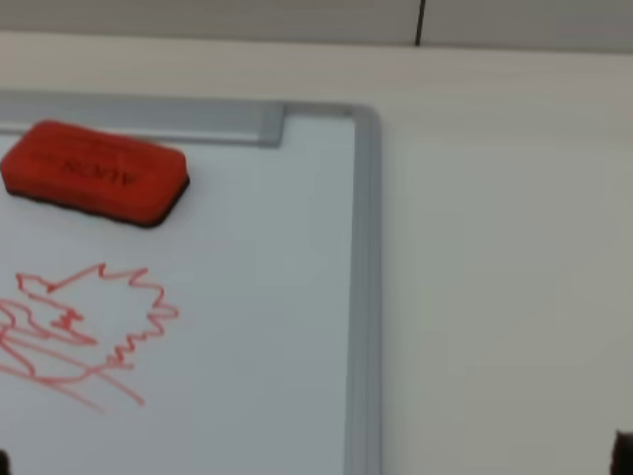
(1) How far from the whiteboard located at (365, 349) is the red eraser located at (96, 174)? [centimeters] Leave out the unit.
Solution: 19.4
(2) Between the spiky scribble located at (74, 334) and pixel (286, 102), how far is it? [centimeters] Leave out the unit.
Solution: 23.1
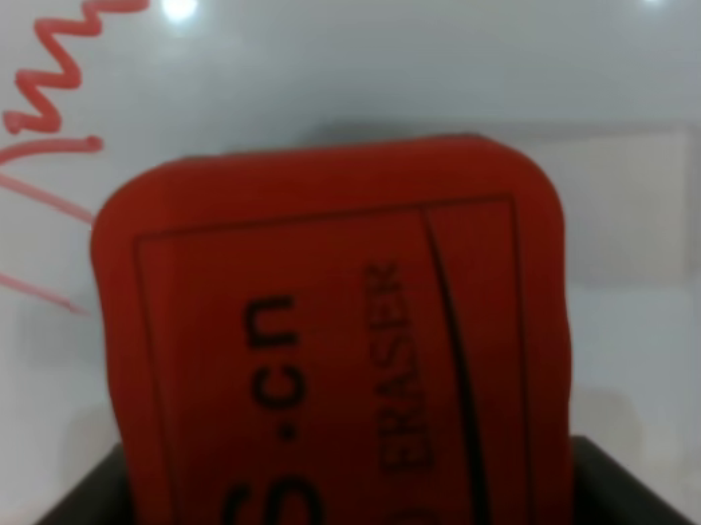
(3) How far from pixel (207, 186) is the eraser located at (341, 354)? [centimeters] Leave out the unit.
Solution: 2.4
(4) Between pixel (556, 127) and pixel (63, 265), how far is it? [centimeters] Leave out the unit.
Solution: 9.3
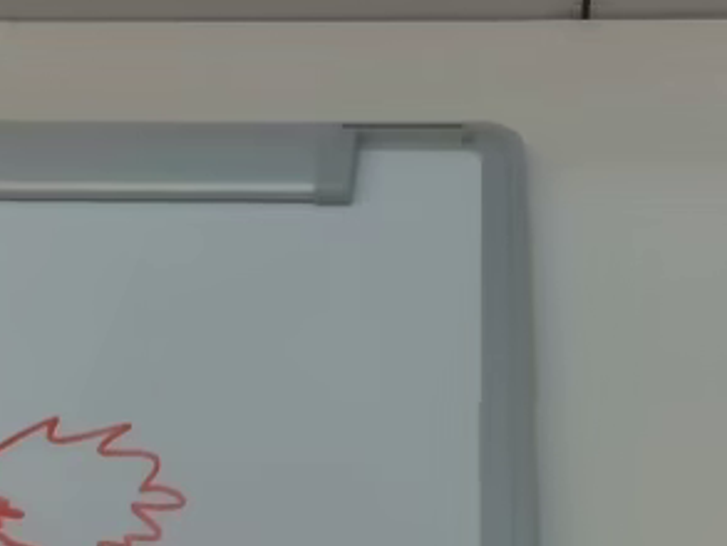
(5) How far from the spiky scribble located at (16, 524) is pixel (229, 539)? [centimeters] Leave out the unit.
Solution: 6.8
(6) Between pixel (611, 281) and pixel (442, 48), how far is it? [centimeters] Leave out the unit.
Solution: 16.0
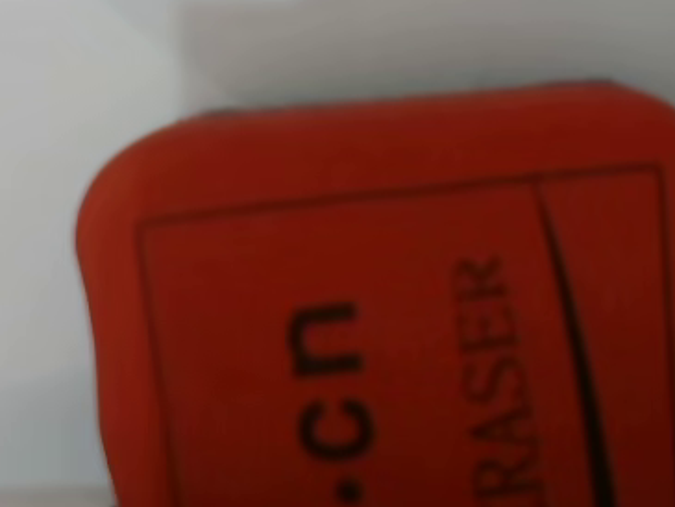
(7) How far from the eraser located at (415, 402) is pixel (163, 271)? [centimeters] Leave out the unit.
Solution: 2.2
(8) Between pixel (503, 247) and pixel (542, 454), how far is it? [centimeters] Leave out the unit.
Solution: 1.7
